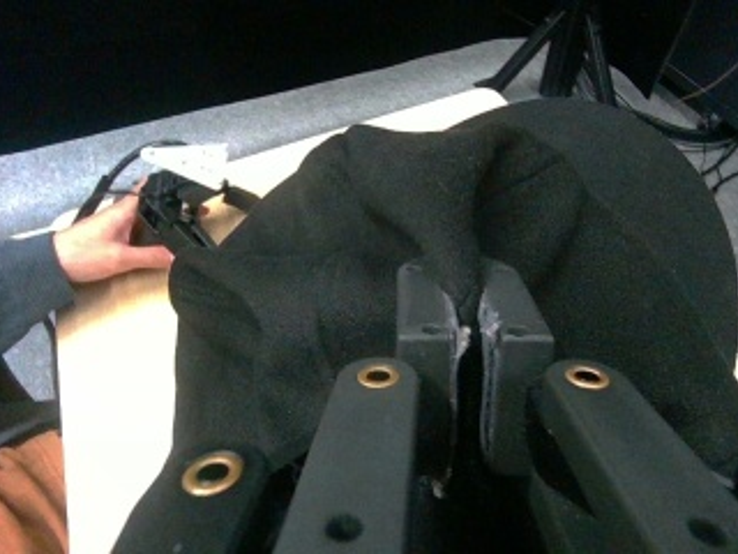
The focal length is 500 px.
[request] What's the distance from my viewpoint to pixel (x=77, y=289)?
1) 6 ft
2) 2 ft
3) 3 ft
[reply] 2) 2 ft
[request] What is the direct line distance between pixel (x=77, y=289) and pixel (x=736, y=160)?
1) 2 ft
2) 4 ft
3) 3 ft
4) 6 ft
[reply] 4) 6 ft
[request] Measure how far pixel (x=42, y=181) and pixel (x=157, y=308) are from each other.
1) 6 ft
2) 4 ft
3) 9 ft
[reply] 2) 4 ft
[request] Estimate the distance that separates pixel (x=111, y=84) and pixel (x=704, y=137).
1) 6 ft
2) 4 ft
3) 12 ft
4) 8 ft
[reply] 1) 6 ft
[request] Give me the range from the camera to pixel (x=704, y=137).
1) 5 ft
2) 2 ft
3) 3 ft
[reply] 1) 5 ft
